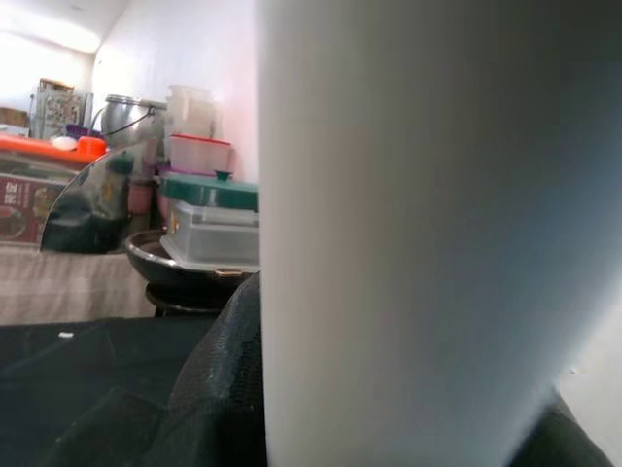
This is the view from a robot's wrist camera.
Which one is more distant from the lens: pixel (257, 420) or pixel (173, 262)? Pixel (173, 262).
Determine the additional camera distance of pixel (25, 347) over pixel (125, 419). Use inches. 23.3 inches.
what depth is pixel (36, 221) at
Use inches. 42.4 inches.
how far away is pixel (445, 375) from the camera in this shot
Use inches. 2.2 inches.
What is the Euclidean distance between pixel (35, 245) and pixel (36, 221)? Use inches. 2.7 inches.
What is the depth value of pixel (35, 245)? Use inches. 42.7 inches.
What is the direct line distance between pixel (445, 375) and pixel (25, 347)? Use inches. 31.3 inches.
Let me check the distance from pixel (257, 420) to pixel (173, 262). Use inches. 37.3 inches.
